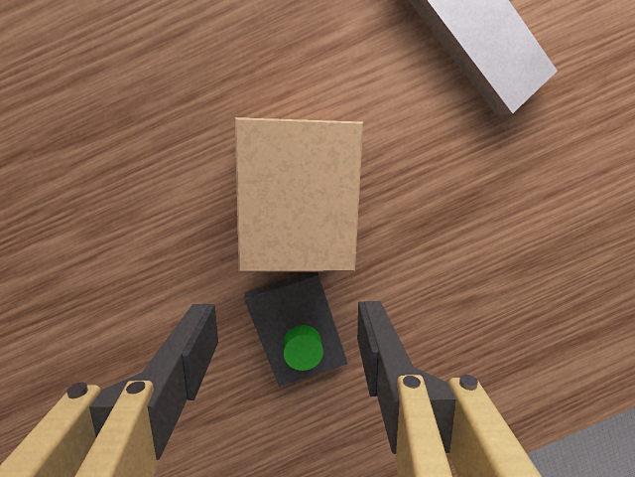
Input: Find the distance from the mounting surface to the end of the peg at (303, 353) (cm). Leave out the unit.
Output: 1.2
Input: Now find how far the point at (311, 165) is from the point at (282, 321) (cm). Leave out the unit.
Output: 10.5
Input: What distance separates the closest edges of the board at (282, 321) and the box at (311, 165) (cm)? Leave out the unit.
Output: 1.6
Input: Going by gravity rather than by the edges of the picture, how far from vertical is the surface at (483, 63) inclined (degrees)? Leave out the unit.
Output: 89
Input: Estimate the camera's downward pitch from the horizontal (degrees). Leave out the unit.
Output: 74
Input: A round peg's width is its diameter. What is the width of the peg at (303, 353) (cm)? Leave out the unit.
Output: 2.3
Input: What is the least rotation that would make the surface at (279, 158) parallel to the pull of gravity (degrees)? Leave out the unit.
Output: 90
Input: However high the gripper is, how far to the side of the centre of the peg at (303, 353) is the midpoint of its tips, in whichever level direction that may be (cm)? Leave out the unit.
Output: 5.1
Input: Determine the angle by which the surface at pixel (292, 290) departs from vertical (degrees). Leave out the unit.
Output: 89
